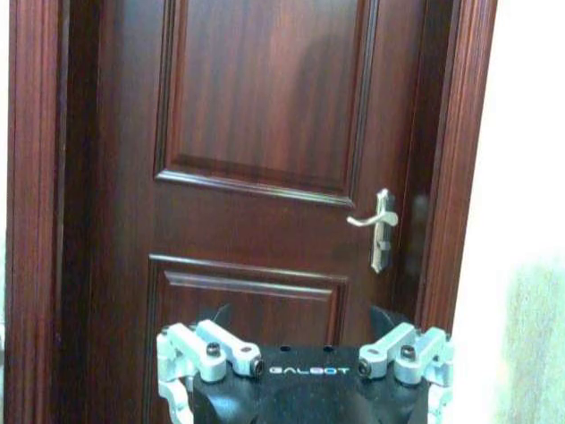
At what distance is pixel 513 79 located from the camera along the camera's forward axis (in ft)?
2.029

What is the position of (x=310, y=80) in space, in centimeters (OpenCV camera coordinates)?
(6.3, -22.4, 66.6)

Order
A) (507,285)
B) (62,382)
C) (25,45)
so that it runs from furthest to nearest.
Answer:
(507,285) → (62,382) → (25,45)

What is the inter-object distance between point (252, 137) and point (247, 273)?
0.235 meters

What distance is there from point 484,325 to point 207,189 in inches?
26.05

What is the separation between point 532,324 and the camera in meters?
0.657

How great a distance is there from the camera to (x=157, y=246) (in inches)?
26.18

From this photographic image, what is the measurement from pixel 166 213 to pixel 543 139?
0.834 m

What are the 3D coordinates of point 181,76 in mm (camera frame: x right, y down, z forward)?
(-219, -221, 643)

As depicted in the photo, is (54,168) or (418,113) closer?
(54,168)

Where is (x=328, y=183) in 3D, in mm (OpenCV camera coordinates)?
(107, -49, 689)

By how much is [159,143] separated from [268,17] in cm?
31.8

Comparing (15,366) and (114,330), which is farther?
(114,330)

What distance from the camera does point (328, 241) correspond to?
69.9 centimetres

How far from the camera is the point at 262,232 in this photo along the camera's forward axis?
26.88 inches

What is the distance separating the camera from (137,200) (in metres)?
0.654

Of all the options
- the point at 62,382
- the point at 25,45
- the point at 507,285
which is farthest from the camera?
the point at 507,285

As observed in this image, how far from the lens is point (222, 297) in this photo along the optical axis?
686 millimetres

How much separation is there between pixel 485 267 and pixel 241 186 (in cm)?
55.9

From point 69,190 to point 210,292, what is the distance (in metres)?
0.317

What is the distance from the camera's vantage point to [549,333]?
0.662 metres

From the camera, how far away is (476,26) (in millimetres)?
575

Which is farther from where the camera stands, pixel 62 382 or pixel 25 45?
pixel 62 382
